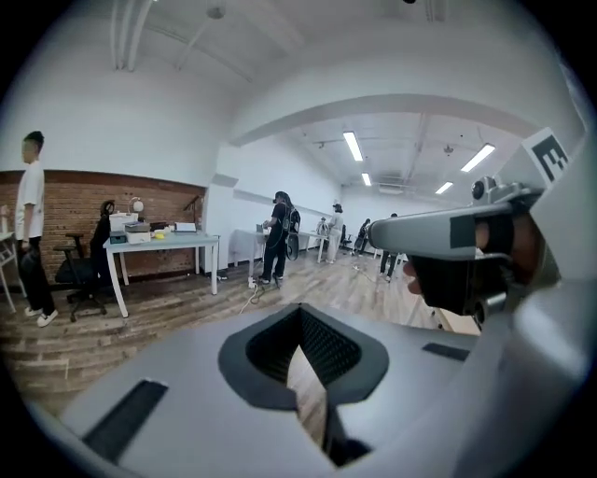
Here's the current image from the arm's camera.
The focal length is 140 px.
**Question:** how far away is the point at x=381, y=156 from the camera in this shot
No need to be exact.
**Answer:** About 135in

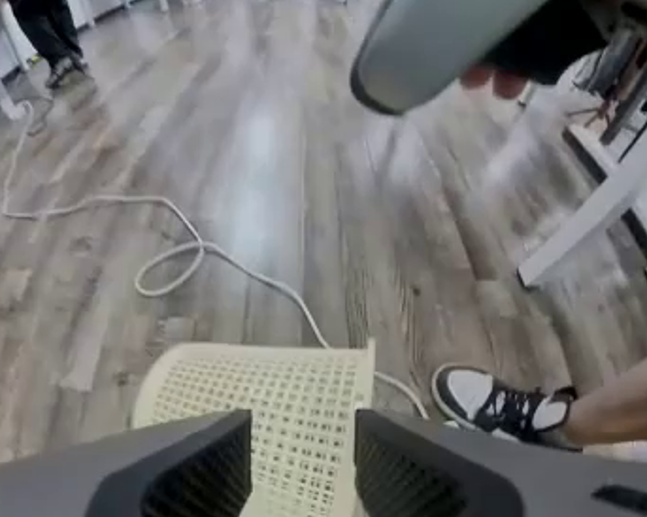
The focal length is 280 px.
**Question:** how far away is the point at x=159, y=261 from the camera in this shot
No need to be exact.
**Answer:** About 22in

